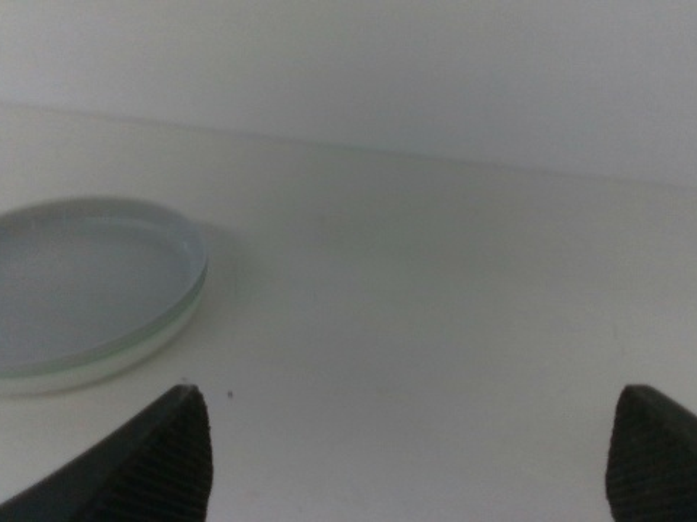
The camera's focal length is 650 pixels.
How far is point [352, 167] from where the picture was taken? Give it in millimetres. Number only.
618

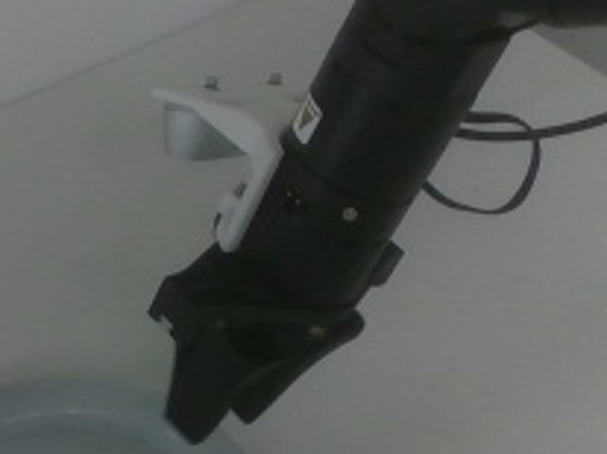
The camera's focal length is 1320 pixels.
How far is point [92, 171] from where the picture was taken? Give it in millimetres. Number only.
769

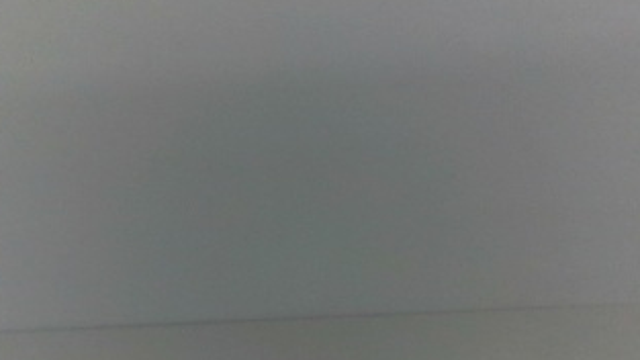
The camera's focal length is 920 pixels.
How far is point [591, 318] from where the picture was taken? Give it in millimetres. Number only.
643

